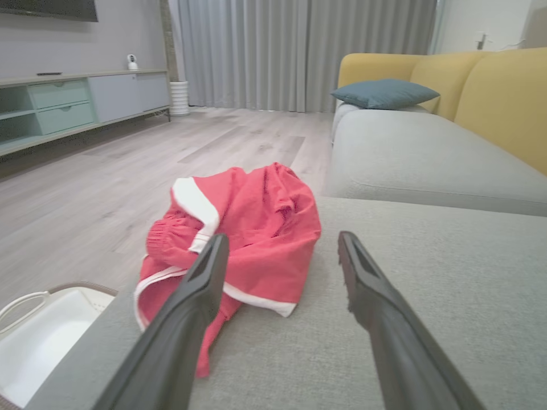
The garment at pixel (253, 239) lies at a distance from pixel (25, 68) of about 252 cm.
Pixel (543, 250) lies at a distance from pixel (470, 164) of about 43 cm.
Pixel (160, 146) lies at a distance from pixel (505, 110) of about 209 cm.
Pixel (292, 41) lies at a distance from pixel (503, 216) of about 364 cm.
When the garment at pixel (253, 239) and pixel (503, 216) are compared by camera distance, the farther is pixel (503, 216).
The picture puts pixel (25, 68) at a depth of 190 cm.
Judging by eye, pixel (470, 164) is 69 cm from the camera.
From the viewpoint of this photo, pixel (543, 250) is 33 cm away.
